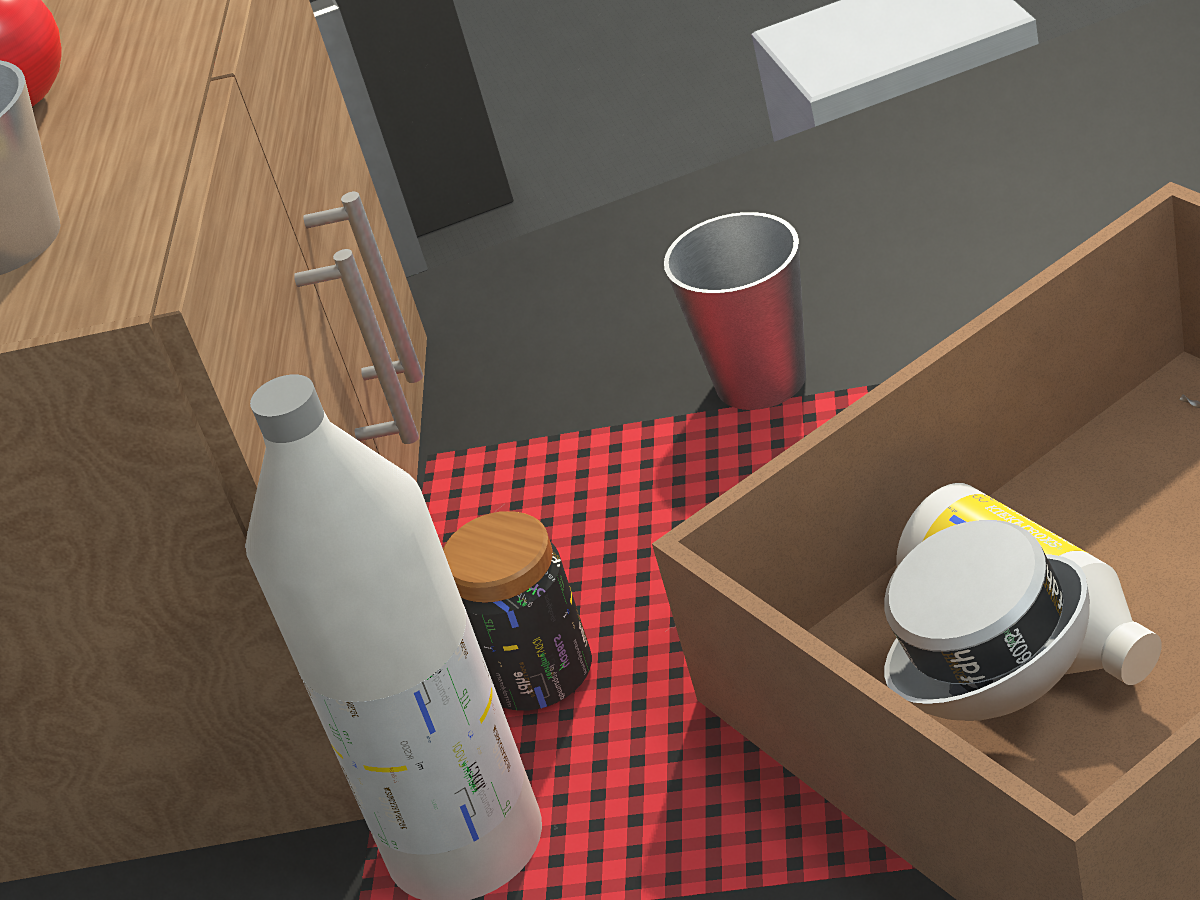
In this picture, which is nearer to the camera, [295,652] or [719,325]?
[295,652]

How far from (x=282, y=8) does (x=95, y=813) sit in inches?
19.16

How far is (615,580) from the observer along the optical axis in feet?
4.289

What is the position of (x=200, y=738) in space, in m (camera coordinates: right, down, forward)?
(-0.214, 0.154, 1.161)

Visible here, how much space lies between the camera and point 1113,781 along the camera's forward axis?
109.9 centimetres

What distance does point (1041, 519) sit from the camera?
1258mm

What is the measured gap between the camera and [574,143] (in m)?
3.368

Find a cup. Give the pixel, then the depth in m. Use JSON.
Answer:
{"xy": [746, 318], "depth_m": 1.345}

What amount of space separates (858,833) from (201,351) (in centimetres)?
41.4

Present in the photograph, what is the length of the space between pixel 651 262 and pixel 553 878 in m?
0.558

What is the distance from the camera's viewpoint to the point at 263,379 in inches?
43.58

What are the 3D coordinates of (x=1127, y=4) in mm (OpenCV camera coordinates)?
(805, -680, 3308)

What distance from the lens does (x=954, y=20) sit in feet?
8.618

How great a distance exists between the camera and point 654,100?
341.4 centimetres

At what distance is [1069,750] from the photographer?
112.1 cm

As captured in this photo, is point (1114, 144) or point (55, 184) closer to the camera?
point (55, 184)

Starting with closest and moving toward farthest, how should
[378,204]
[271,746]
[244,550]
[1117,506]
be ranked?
[244,550]
[271,746]
[1117,506]
[378,204]

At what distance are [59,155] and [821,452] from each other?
1.428ft

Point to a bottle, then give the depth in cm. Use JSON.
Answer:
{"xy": [387, 653], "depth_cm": 103.0}
